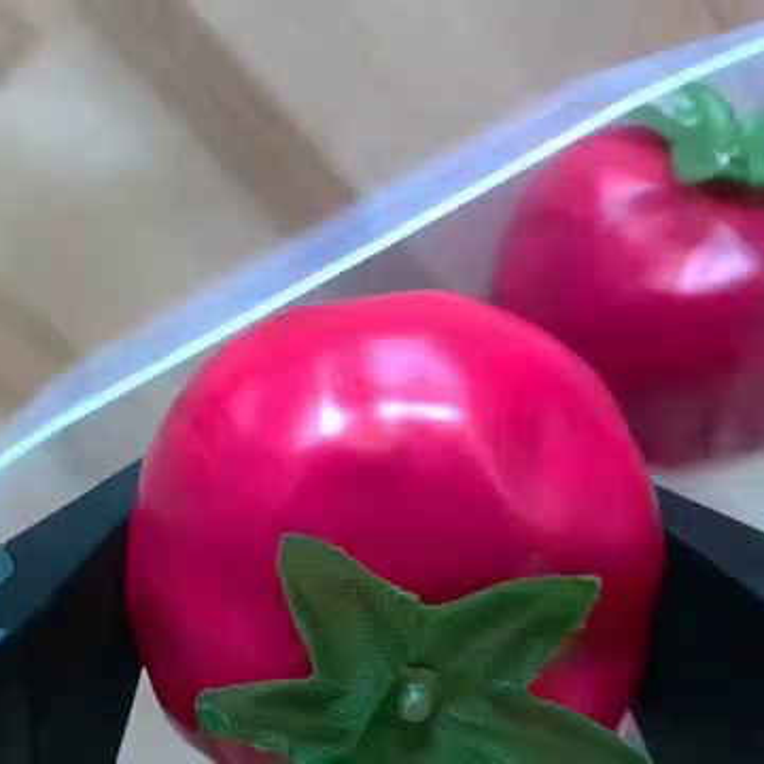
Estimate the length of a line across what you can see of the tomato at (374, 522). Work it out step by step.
Actual span ~ 5.9 cm
Opposite edges: (131, 545), (655, 496)
Span in pixels = sqrt((655 - 131)**2 + (545 - 496)**2) = 526 px
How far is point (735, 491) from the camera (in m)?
0.202
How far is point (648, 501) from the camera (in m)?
0.077
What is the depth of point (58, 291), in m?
0.161
